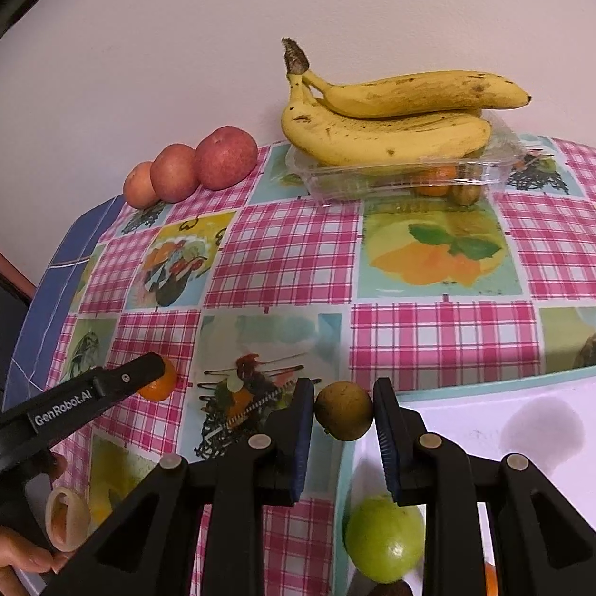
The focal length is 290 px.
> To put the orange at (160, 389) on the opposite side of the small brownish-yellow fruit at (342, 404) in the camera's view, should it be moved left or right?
Right.
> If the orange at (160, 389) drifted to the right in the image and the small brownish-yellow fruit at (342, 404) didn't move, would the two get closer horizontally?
Yes.
